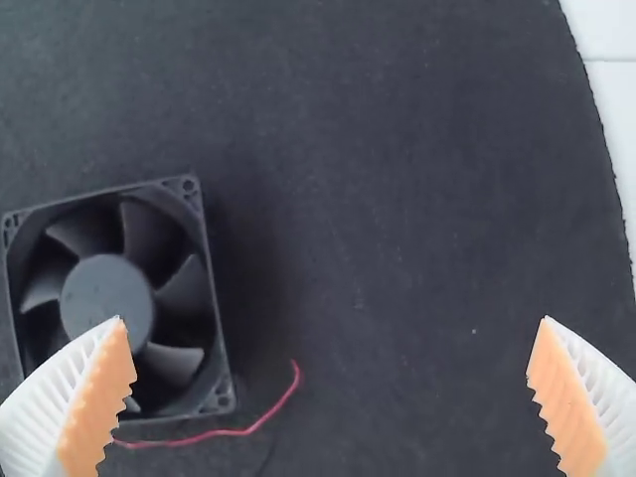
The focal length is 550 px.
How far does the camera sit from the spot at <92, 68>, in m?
0.240 meters
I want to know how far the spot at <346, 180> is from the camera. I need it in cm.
24.3 centimeters
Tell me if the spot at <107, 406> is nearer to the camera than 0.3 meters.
yes
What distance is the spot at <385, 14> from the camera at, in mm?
253 millimeters
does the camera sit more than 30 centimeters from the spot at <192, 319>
no
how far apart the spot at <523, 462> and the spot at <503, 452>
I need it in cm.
1.4 centimeters
